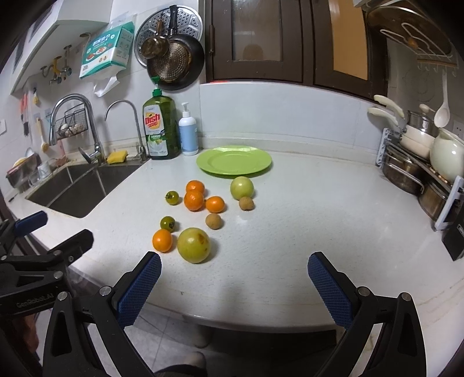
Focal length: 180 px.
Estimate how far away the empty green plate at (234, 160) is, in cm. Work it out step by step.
Real size ≈ 22.1 cm
Edges: (196, 164), (272, 158)
Apparent size = sqrt((272 - 196)^2 + (164 - 158)^2) = 76 px
Distance from the camera = focal length * real size / apparent size = 180 * 22.1 / 76 = 52.3 cm
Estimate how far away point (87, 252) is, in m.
0.243
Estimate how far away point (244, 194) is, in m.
0.359
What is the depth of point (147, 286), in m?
0.085
